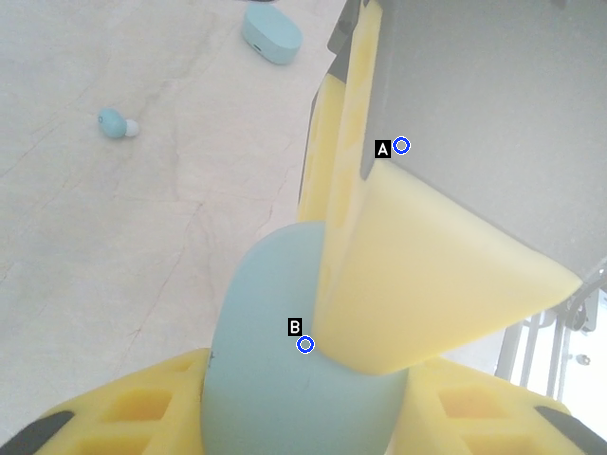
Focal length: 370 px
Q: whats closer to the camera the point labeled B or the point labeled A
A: The point labeled A
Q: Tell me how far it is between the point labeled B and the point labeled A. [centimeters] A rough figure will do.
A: 4 centimetres
